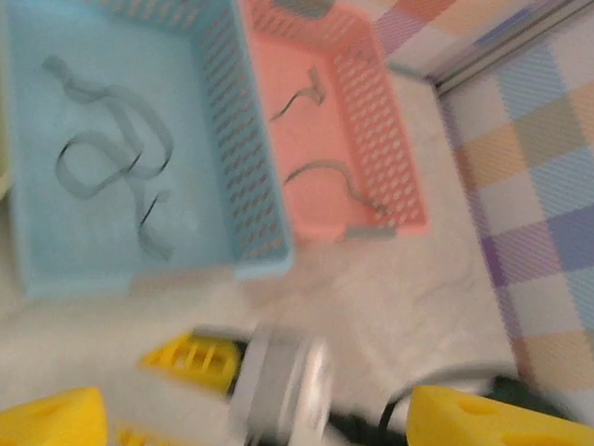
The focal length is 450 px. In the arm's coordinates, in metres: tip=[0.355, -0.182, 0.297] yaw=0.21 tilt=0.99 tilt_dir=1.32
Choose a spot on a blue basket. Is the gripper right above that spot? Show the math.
Blue basket: pixel (143, 41)
Going straight down, the gripper lands at: (27, 423)
Error right in the image ≈ 0.042 m
Error up in the image ≈ 0.361 m
Image right, in the arm's axes = (cos(yaw), sin(yaw)) = (cos(0.21), sin(0.21)) = (0.978, 0.208)
Image up, in the arm's axes = (-sin(yaw), cos(yaw)) = (-0.208, 0.978)
Move = error right × image right + error up × image up = 0.042 × (0.978, 0.208) + 0.361 × (-0.208, 0.978) = (-0.034, 0.362) m
Target = tip + move = (0.355, -0.182) + (-0.034, 0.362) = (0.321, 0.180) m
Length of the move = √((-0.034)² + 0.362²) = 0.364 m
Lined up (within 0.02 m)? 0.364 ≥ 0.02, so no
